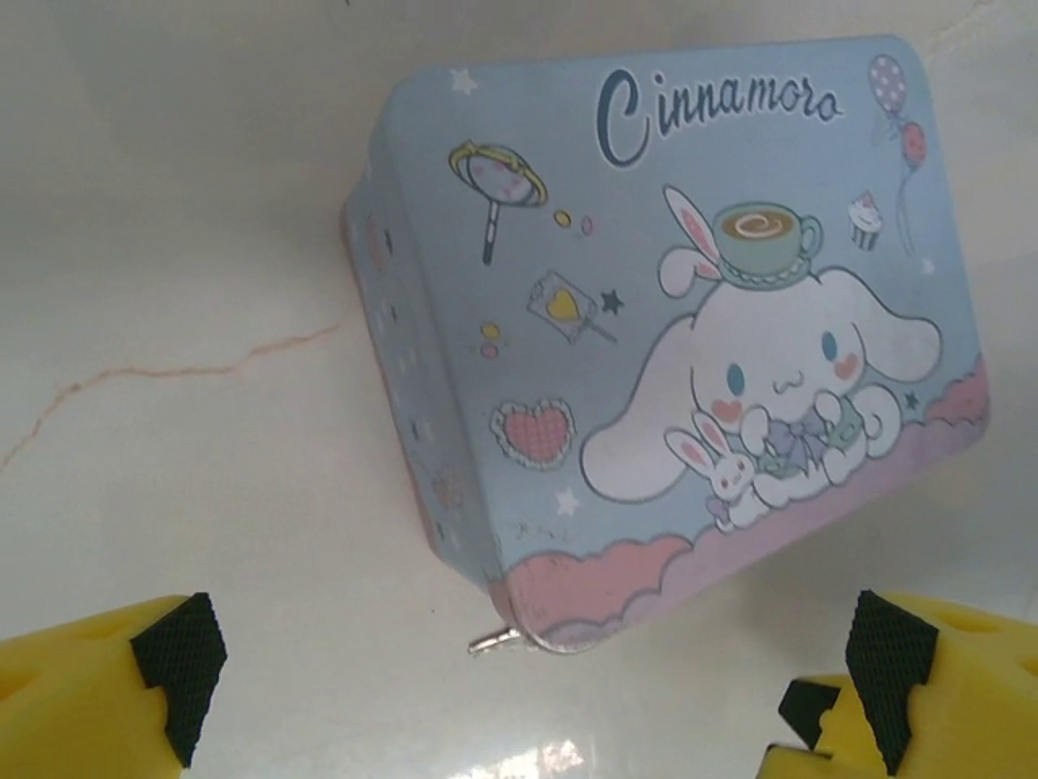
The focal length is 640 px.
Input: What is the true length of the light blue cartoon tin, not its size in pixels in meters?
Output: 0.178 m
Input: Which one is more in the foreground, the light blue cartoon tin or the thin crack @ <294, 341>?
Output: the light blue cartoon tin
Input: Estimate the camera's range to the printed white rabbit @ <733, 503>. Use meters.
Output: 0.159 m
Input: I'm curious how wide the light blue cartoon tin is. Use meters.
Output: 0.126 m
